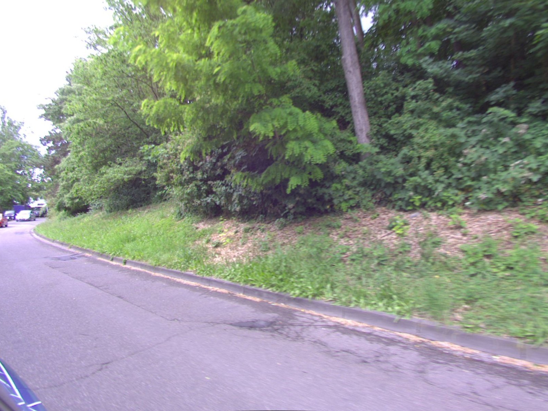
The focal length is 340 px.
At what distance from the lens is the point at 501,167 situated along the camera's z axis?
19.8 feet

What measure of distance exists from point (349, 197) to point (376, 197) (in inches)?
23.3

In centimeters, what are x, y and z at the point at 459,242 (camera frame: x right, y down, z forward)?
(294, 57, 541)

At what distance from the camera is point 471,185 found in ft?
20.5

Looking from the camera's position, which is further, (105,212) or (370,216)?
(105,212)

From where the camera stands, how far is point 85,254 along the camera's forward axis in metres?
12.1

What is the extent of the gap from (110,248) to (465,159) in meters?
10.2

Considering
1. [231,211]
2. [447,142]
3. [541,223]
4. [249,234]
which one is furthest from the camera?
[231,211]

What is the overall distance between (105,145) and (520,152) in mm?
20756

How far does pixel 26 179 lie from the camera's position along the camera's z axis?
226ft

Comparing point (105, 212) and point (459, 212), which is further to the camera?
point (105, 212)

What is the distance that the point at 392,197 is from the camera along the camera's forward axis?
727 centimetres

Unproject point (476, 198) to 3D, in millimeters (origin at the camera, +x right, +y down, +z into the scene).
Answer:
(3713, -120, 6210)

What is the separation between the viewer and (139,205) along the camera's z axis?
20279 mm

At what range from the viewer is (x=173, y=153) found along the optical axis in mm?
11097

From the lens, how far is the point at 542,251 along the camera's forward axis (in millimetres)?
4397

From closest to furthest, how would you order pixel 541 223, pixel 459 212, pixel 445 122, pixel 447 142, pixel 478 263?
pixel 478 263 → pixel 541 223 → pixel 459 212 → pixel 447 142 → pixel 445 122

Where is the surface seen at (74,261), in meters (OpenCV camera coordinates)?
(-6.25, 1.70, 10.74)

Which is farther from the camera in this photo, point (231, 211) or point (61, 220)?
point (61, 220)

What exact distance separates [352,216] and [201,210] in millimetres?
6470

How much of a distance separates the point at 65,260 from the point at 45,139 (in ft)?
81.3

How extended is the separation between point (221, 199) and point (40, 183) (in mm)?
78566

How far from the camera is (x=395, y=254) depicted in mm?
5652
